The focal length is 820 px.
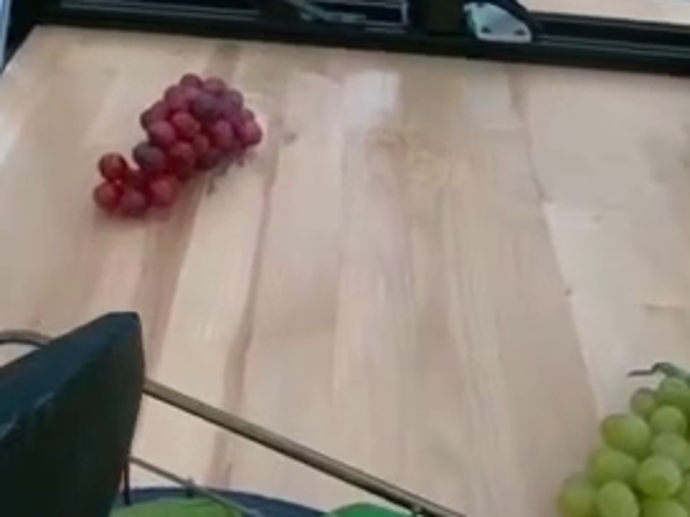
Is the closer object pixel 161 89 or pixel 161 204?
pixel 161 204

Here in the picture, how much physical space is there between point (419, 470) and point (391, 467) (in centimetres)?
1.4

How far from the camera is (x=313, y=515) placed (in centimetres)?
37.8

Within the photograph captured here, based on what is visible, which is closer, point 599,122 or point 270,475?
point 270,475

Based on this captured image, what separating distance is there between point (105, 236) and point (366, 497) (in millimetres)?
235

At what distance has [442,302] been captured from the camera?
1.611 feet

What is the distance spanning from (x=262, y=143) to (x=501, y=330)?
0.767 ft

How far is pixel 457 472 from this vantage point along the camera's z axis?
1.327 ft

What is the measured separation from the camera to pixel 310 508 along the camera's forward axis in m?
0.380

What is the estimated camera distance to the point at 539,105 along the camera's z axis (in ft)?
2.223

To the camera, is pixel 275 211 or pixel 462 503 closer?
pixel 462 503

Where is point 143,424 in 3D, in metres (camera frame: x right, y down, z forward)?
(-0.099, 0.081, 0.410)

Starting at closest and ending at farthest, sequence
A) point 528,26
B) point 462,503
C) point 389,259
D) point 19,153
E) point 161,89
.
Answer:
point 462,503 → point 389,259 → point 19,153 → point 161,89 → point 528,26

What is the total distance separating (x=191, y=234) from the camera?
1.700 feet

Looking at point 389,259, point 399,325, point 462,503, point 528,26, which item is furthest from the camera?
point 528,26

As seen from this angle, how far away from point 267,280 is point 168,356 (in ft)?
0.261

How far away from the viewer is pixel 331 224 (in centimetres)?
53.8

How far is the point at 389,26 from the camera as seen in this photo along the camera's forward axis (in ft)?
2.379

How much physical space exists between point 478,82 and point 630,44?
16.2 cm

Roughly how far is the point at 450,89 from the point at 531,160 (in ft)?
0.365

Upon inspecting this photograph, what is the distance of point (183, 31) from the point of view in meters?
0.717

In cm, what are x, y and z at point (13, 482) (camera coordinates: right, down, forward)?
(-3.0, 2.0, 7.5)

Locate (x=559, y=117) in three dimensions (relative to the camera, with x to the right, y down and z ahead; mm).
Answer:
(175, -115, 662)
